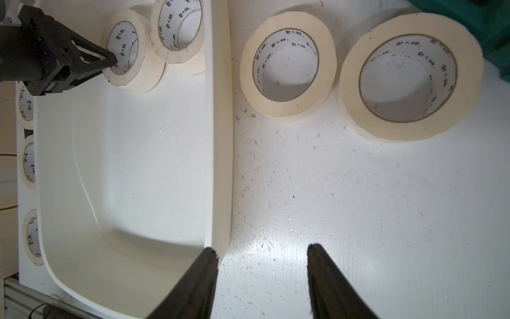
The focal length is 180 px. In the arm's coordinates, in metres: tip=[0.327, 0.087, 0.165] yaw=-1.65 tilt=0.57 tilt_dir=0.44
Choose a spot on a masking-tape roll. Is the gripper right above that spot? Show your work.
Masking-tape roll: at (287, 70)
Going straight down, the gripper lands at: (296, 200)
Gap right in the picture ≈ -0.011 m
Gap up in the picture ≈ 0.167 m
Picture right, in the arm's axes = (cos(yaw), sin(yaw)) = (cos(-1.65), sin(-1.65)) = (-0.079, -0.997)
Picture up, in the arm's axes = (-sin(yaw), cos(yaw)) = (0.997, -0.079)
Move = gap right × picture right + gap up × picture up = -0.011 × (-0.079, -0.997) + 0.167 × (0.997, -0.079) = (0.167, -0.002) m
Goal = tip + move = (0.327, 0.087) + (0.167, -0.002) = (0.494, 0.085) m
Length of the move = √(0.167² + (-0.002)²) = 0.167 m
Lined up (within 0.02 m)? 0.167 ≥ 0.02, so no
